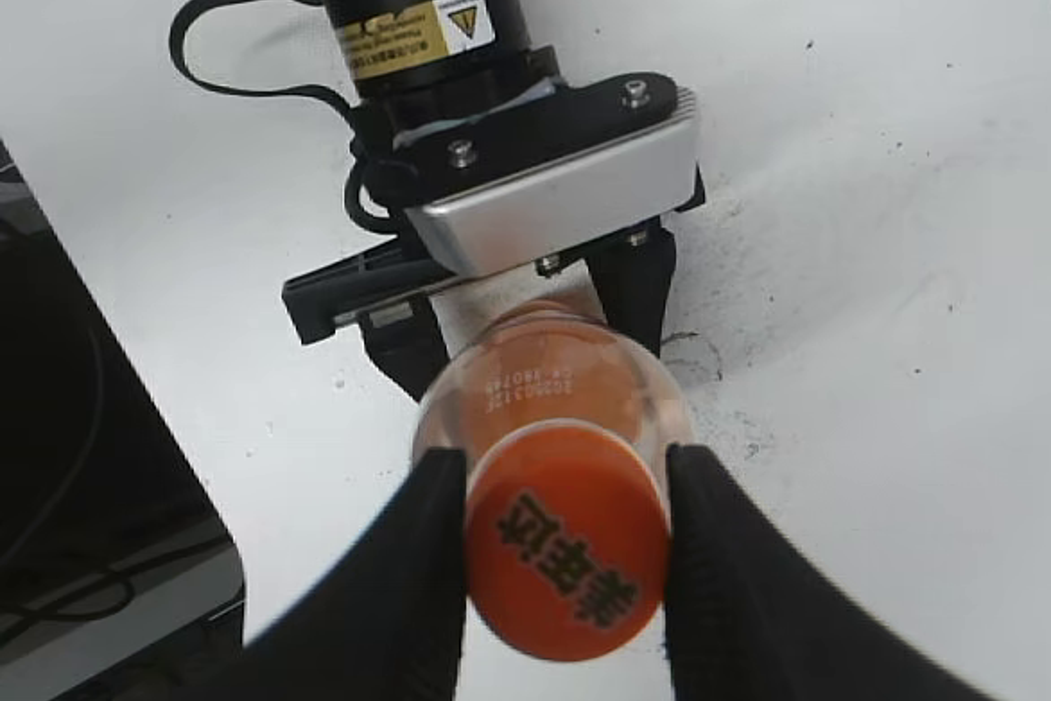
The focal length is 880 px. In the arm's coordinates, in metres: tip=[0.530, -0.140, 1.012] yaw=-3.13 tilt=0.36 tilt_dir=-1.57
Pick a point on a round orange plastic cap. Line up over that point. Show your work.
Round orange plastic cap: at (569, 549)
Spot straight below the gripper: (569, 521)
Gap right in the image ~ -0.001 m
Gap up in the image ~ -0.001 m
Image right, in the arm's axes = (cos(yaw), sin(yaw)) = (cos(-3.13), sin(-3.13)) = (-1.000, -0.012)
Image up, in the arm's axes = (-sin(yaw), cos(yaw)) = (0.012, -1.000)
Move = gap right * image right + gap up * image up = -0.001 * (-1.000, -0.012) + (-0.001) * (0.012, -1.000) = (0.001, 0.001) m
New position = tip + move = (0.530, -0.140) + (0.001, 0.001) = (0.531, -0.139) m
Length of the move = sqrt(0.001**2 + 0.001**2) = 0.001 m
Lined up before the move (within 0.02 m)? 0.001 < 0.02, so yes
